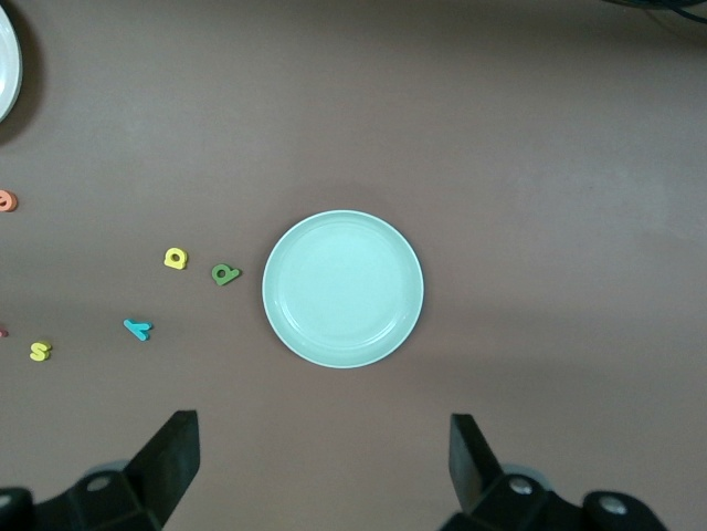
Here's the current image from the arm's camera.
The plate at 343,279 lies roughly 39 cm from the fingertips.
